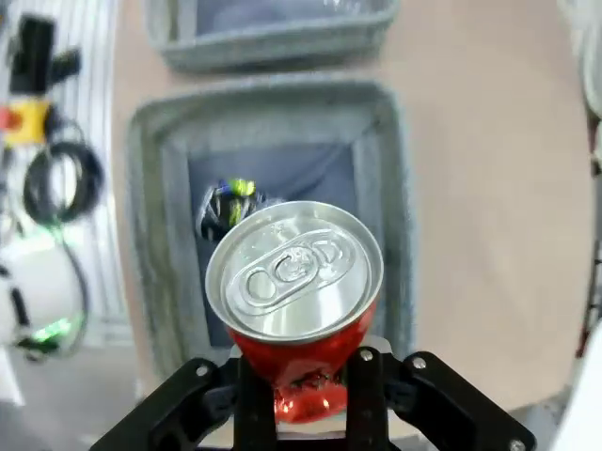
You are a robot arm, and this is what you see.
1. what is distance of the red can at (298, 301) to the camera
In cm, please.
10.7 centimeters
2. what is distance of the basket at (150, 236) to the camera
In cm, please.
27.5 centimeters
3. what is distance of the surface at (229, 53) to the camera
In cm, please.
25.4 centimeters
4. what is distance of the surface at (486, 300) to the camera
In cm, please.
35.0 centimeters
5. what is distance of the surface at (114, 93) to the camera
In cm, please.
31.8 centimeters
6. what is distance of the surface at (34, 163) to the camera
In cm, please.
43.9 centimeters
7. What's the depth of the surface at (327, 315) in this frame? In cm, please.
10.2 centimeters
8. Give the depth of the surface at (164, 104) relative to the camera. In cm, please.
24.2 centimeters
